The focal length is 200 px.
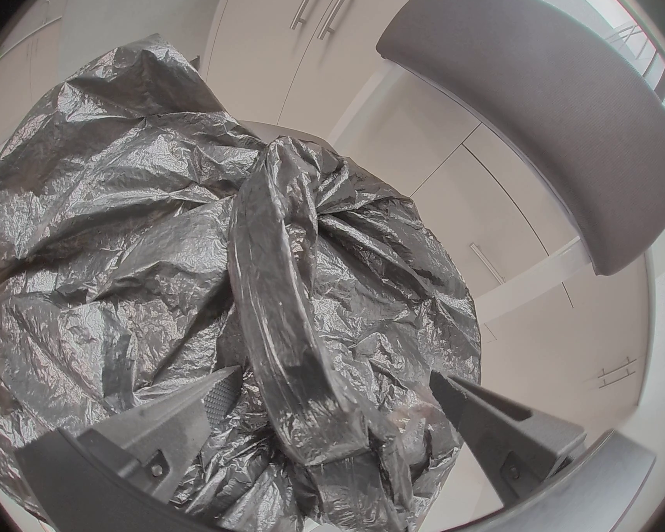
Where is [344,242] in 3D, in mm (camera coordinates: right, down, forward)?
(9, -19, 157)

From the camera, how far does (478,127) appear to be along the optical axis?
9.94 inches

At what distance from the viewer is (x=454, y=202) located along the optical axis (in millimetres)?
349

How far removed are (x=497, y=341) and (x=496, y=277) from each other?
9.09 inches

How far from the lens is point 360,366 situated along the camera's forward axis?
12.0 centimetres

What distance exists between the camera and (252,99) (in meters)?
0.43

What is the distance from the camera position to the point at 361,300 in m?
0.14

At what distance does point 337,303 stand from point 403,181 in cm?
34.5

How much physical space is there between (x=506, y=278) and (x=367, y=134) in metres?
0.43

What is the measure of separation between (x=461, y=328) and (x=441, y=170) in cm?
30.7

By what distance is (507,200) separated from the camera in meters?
0.29

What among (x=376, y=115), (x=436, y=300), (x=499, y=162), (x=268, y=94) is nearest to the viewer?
(x=436, y=300)

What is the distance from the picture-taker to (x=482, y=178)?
295 millimetres

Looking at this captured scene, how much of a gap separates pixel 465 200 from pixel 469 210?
0.02 metres

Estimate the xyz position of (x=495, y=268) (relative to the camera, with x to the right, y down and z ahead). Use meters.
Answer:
(0.355, 0.002, 0.364)

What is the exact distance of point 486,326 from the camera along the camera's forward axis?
44.6cm

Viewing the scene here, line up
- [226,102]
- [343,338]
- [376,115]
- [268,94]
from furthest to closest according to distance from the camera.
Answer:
[226,102], [268,94], [376,115], [343,338]

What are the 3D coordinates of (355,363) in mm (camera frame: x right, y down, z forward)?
(15, 62, 119)

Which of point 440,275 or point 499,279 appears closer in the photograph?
point 440,275

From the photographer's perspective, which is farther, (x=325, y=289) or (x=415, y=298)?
(x=415, y=298)

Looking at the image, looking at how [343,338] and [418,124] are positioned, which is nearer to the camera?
[343,338]

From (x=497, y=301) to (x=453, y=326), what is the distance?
0.08 metres

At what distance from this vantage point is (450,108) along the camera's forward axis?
0.26 meters
